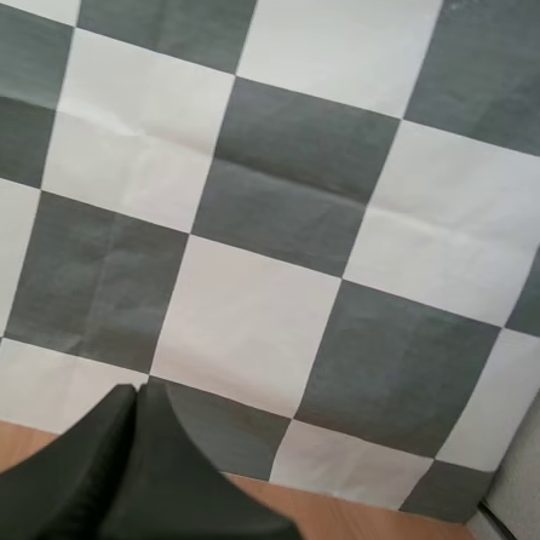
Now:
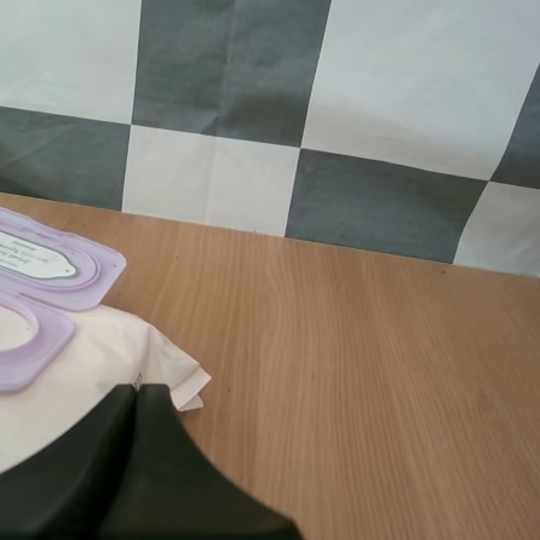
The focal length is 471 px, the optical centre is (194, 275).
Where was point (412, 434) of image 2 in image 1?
out of view
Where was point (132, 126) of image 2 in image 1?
[3, 339]
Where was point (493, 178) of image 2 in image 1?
[295, 417]
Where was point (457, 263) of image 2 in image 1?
[271, 481]
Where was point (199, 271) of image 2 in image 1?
hidden
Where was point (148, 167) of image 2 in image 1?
[12, 376]
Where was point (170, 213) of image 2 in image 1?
[26, 420]
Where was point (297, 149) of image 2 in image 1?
[146, 375]
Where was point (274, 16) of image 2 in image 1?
[135, 273]
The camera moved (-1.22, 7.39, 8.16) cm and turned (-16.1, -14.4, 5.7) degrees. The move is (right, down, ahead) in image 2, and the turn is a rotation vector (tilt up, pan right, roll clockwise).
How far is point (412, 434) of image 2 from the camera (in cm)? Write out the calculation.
Match in image 1: out of view, so can't triangulate
Estimated depth ~ 26.3 cm
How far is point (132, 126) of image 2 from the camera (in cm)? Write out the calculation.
Match in image 1: (3, 339)
Lens distortion: small
With the camera's turn undone = (3, 339) rotated by (16.1, 14.4, -5.7) degrees = (132, 217)
Shift in y = 217 - 126 = 91 px
Pixels from centre = 217 - 275 = -58 px
Depth = (focal length * move down - pixels from centre * move ahead) / shift = (471 * 7.39 - (-58) * 8.16) / 91 = (3480.69 - (-473.28)) / 91 = 3953.97 / 91 = 43.5 cm
